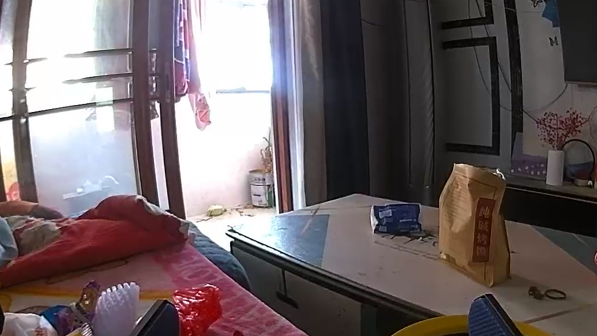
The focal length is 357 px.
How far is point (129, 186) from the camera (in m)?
1.680
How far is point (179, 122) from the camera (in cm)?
243.0
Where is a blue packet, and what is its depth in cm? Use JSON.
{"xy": [395, 219], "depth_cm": 112.3}
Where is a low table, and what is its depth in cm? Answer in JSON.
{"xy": [580, 320], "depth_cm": 53.6}
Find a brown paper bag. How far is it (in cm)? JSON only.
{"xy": [472, 224], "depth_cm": 72.8}
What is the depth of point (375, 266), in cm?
88.4
